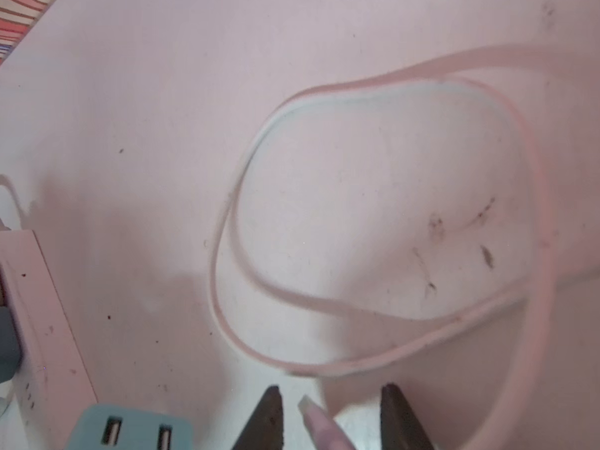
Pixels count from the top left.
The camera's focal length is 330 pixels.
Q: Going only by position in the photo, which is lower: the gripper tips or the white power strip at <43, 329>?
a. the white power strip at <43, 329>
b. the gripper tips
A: b
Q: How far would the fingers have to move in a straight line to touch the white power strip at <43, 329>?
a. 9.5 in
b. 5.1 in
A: a
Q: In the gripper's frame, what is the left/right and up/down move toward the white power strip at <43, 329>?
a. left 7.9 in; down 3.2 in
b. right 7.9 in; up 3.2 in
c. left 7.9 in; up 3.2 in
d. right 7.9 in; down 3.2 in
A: a
